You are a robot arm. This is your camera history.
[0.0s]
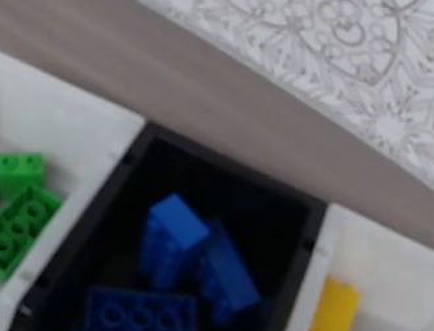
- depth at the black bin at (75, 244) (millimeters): 269
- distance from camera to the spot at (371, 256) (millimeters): 325
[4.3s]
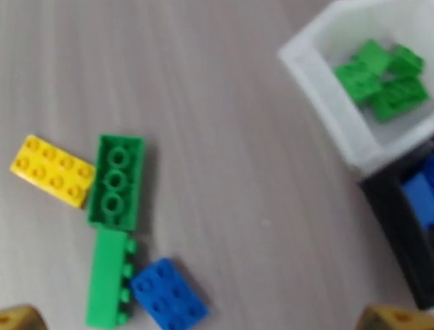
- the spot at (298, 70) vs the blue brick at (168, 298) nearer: blue brick at (168, 298)
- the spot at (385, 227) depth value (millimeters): 246
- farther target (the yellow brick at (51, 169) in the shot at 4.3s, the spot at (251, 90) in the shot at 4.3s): spot at (251, 90) in the shot at 4.3s
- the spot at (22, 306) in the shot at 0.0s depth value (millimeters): 243
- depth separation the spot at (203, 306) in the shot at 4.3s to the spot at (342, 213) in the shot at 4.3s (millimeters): 55
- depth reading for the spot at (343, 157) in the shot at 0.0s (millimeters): 461
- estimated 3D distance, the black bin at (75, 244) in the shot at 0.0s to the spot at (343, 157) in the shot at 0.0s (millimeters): 266
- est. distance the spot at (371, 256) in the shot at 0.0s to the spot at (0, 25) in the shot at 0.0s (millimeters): 378
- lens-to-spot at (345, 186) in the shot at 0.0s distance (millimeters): 441
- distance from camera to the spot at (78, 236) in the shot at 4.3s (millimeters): 236
